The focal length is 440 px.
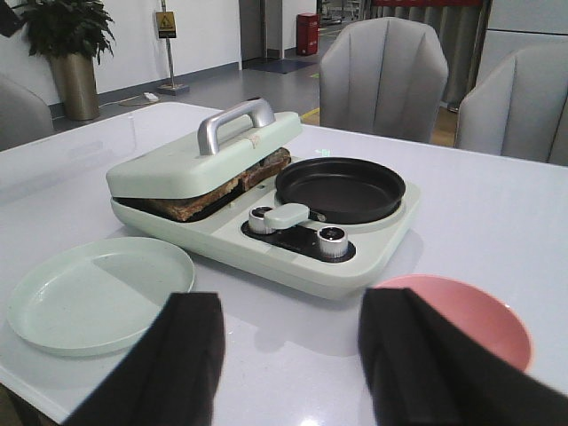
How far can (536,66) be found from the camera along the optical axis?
1163mm

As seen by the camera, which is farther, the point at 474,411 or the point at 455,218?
the point at 455,218

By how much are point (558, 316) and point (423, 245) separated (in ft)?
0.541

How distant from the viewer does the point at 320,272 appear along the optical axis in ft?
1.375

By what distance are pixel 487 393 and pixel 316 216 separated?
433 millimetres

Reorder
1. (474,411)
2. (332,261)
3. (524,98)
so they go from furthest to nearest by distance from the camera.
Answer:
(524,98) > (332,261) > (474,411)

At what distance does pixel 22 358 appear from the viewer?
40.4 cm

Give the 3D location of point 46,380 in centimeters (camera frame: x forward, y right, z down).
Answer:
(38.2, -20.4, 15.4)

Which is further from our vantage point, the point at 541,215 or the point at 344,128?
the point at 344,128

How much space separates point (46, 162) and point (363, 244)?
2.128 feet

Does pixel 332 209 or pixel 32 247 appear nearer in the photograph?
pixel 332 209

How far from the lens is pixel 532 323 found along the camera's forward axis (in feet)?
1.455

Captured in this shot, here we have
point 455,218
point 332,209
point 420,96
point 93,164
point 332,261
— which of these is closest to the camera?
point 332,261

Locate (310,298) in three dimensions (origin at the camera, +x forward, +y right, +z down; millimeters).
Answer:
(474, 31, 104)

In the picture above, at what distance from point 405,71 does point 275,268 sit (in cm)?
145.3

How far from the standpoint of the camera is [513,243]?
57.4cm

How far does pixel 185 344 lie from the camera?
8.7 centimetres

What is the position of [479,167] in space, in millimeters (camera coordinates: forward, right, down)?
(796, 358, -64)

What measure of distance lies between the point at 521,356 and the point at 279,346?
7.95 inches

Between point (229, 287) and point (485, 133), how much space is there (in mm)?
983

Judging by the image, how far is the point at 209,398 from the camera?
0.091 m

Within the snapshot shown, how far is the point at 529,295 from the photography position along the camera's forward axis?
1.581 ft

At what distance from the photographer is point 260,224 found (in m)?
0.468
